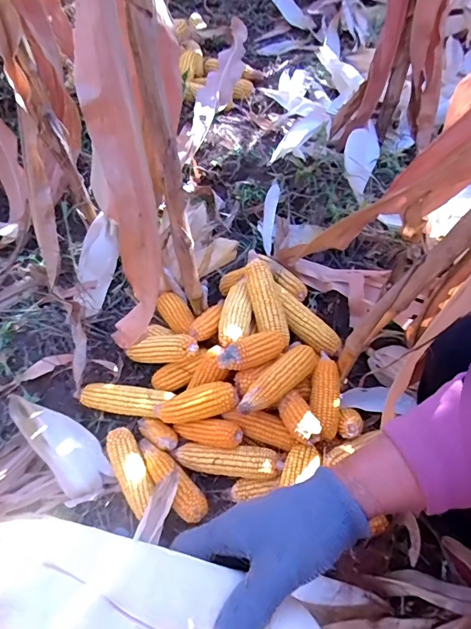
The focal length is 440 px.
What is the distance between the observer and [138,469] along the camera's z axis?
0.71 meters

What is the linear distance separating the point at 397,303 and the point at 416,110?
0.65 metres

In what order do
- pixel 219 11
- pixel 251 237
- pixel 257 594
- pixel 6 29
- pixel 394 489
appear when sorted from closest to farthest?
pixel 257 594
pixel 394 489
pixel 6 29
pixel 251 237
pixel 219 11

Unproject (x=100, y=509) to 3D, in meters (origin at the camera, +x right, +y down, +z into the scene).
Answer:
(-0.225, 0.325, 0.727)

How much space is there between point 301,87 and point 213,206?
579mm

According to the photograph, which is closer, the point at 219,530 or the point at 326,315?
the point at 219,530

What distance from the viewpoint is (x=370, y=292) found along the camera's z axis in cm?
85.9

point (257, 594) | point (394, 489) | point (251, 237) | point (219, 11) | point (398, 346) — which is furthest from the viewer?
point (219, 11)

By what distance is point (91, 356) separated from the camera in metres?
0.84

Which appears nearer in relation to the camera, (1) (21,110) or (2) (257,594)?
(2) (257,594)

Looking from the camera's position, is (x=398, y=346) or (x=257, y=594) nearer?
(x=257, y=594)

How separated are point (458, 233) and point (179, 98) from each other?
1.173 feet

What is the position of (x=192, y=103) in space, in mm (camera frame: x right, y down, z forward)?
(-109, -534, 1108)

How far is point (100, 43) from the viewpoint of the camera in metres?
0.34

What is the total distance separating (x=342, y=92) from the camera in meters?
1.23

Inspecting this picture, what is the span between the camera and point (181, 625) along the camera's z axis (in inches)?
9.54

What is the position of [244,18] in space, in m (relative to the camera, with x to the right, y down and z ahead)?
(0.033, -1.022, 1.510)

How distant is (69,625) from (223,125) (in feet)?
3.68

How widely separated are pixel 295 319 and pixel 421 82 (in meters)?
0.59

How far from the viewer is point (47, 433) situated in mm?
720

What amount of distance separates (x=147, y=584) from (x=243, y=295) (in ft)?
1.93

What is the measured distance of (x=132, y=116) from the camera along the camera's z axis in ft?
1.34

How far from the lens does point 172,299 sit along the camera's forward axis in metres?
0.89
